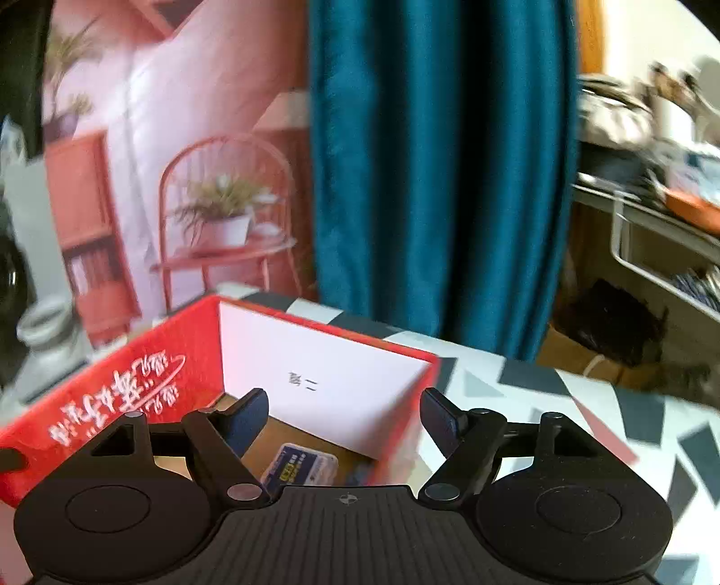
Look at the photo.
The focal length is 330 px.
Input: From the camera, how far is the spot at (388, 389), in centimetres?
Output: Its depth is about 26.0 centimetres.
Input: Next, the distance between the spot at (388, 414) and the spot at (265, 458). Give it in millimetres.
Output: That's roughly 126 millimetres.
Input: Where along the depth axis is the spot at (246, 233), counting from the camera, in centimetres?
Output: Roughly 97.6 centimetres.
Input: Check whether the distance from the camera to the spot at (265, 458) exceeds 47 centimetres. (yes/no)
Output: No.
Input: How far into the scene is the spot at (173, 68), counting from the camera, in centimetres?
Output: I'd estimate 65.0 centimetres.
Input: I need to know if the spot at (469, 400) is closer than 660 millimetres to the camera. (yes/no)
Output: Yes.
